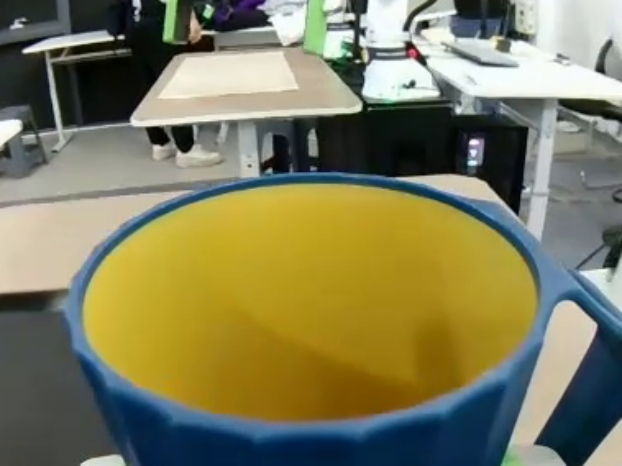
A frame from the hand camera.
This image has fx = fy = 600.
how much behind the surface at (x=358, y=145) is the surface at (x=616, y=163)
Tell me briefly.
1.86 m farther.
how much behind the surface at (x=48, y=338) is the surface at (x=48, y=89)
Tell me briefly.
3.96 m farther.
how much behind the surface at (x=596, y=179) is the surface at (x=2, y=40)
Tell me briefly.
0.94 m farther.
